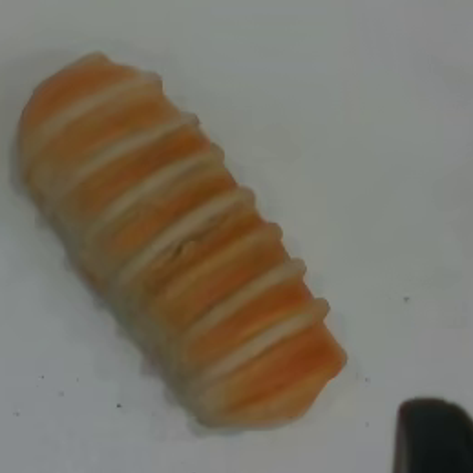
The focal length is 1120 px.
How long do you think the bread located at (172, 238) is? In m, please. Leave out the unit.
0.118
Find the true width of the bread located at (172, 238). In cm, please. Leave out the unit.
5.3
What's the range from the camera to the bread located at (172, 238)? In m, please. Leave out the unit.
0.306
